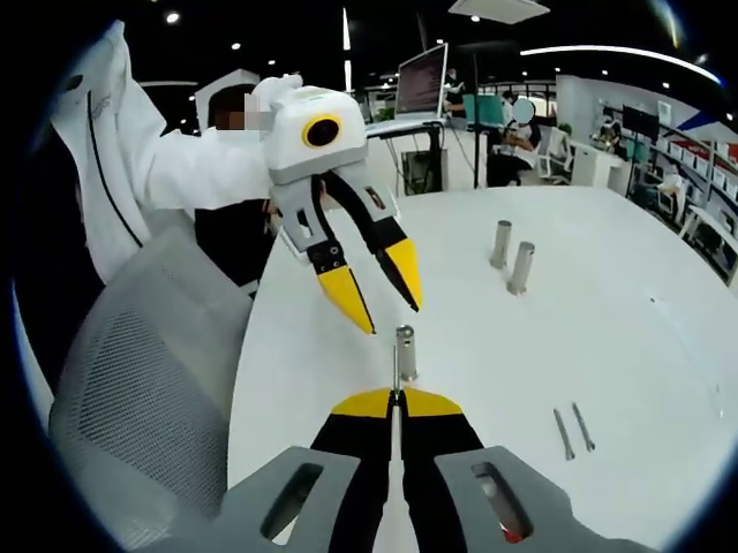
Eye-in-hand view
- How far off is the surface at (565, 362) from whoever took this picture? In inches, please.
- 7.3 in
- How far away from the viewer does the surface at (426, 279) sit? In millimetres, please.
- 312 mm
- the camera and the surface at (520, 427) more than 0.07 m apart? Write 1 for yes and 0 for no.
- 1
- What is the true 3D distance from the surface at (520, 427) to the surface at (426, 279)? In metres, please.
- 0.211 m
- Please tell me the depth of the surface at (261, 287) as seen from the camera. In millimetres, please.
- 339 mm
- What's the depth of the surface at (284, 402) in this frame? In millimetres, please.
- 194 mm
